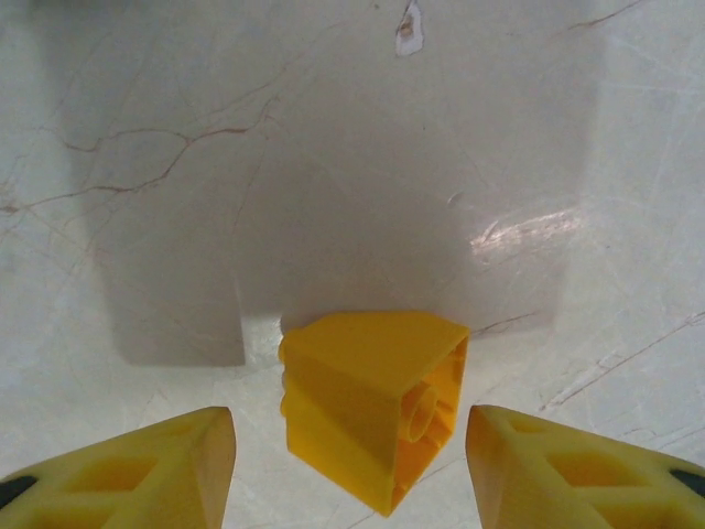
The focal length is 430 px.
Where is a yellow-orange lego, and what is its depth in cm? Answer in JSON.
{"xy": [373, 402], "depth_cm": 7.9}
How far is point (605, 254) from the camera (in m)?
0.104
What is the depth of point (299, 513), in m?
0.128
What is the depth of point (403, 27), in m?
0.082
